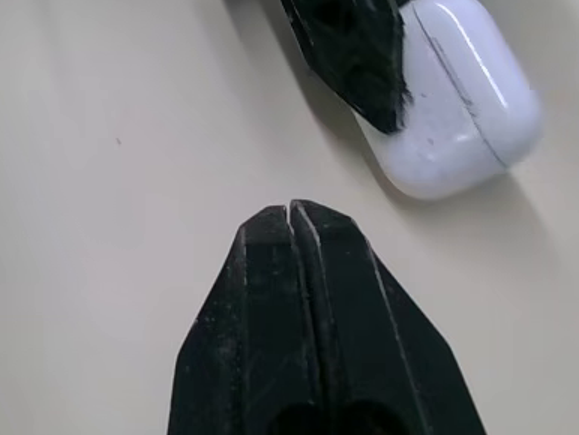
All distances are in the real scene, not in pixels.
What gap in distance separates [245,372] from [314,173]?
0.412 ft

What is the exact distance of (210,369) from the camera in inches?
2.57

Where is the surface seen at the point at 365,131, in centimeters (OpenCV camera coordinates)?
(2.2, -2.6, 17.5)

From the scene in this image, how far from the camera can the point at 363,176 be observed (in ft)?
0.607

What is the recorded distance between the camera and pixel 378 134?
6.71 inches

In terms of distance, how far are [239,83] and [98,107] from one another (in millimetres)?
47

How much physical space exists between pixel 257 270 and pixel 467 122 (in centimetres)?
10.2

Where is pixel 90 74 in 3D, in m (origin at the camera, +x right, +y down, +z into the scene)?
(-0.066, -0.047, 0.186)

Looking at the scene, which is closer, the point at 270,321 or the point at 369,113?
the point at 270,321

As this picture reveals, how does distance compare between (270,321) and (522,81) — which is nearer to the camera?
(270,321)

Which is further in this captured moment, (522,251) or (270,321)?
(522,251)

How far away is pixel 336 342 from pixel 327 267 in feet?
0.037

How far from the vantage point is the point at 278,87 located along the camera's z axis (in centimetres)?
19.5

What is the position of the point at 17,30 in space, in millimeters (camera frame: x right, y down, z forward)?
(-93, -63, 189)

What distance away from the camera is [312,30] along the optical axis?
163 mm

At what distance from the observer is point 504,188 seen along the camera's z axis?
0.190 metres

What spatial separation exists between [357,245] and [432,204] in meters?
0.111

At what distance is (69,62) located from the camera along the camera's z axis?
18.7 centimetres

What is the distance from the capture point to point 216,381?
0.209 feet

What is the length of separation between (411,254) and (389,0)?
7.2 centimetres

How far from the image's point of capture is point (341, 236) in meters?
0.079
